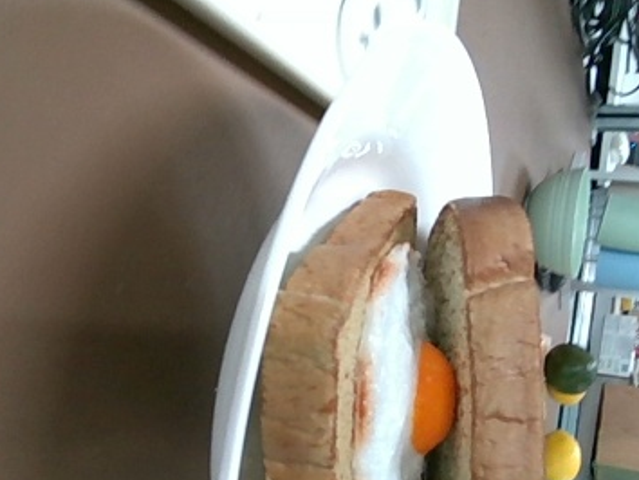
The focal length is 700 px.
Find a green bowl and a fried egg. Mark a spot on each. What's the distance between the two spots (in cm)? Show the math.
Green bowl: pixel (560, 201), depth: about 72.2 cm
Fried egg: pixel (387, 464), depth: about 18.7 cm
Gap in the image plane: about 30.3 cm
Depth gap = 72.2 - 18.7 = 53.5 cm
Total distance = sqrt(gap in the image plane^2 + depth gap^2) = sqrt(30.3^2 + 53.5^2) = 61.5 cm
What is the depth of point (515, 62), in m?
0.636
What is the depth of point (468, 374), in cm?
18.5
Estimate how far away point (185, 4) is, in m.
0.205
